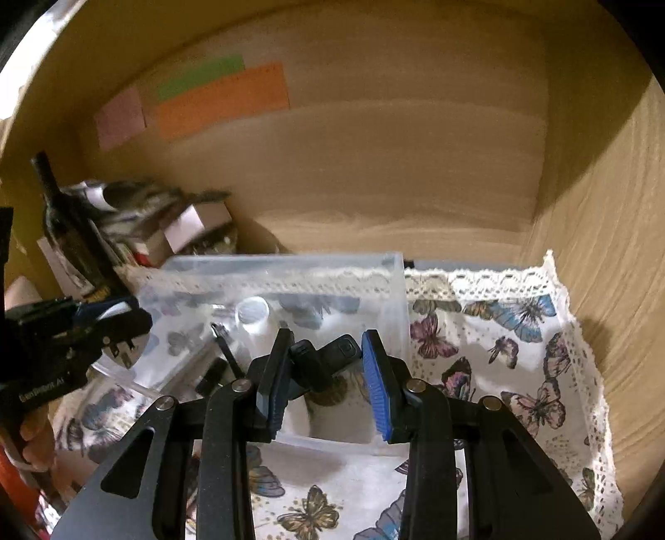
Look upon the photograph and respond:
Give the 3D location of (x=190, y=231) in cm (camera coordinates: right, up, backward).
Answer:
(-17.2, 5.6, -29.1)

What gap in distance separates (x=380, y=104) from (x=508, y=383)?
0.303 meters

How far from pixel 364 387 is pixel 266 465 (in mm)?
104

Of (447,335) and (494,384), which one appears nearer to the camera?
(494,384)

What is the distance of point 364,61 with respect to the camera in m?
0.197

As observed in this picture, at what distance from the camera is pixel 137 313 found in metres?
0.133

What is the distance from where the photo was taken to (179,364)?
0.225 metres

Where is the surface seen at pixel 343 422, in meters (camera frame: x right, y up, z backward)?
(0.014, -0.114, -0.177)

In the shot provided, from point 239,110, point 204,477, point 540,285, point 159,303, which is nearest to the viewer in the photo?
point 204,477

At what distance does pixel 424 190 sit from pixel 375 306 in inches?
5.96

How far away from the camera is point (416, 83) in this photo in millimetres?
202

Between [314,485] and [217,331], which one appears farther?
[217,331]

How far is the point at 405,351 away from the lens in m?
0.142

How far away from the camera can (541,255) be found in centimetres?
23.5

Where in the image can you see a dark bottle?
(70,232)

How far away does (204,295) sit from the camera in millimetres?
303

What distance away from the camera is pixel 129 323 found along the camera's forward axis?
4.95 inches
